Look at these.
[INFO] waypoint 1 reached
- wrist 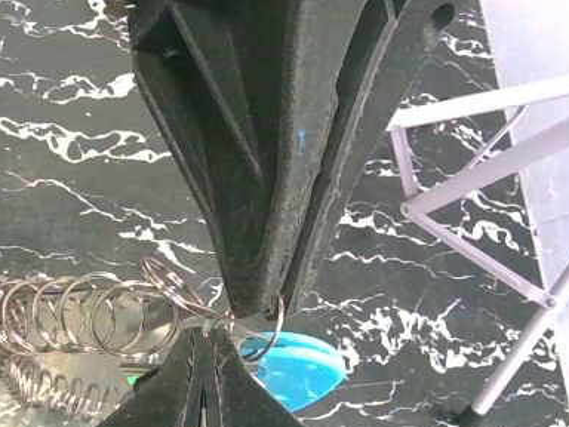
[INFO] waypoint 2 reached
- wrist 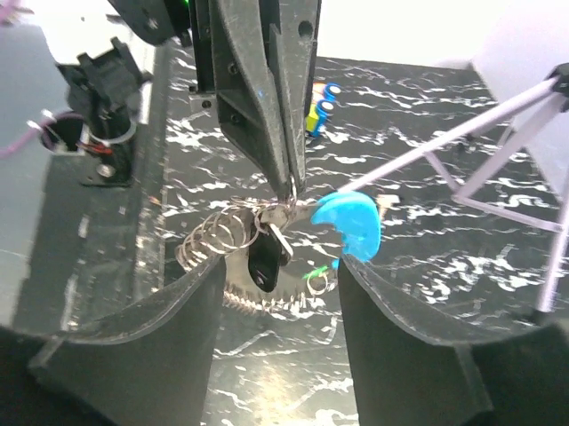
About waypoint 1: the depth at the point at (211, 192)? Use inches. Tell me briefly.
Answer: Looks like 6 in.
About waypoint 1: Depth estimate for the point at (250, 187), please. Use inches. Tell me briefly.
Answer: About 6 in from the camera.
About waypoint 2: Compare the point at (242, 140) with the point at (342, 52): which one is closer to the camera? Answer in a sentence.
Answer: Pretty sure it's the point at (242, 140).
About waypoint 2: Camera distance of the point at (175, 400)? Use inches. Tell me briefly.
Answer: Somewhere near 3 in.
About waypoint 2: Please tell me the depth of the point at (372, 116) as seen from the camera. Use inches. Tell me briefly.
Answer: Depth: 26 in.
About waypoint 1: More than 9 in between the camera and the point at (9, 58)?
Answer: yes
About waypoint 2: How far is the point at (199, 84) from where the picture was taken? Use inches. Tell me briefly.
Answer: About 8 in.
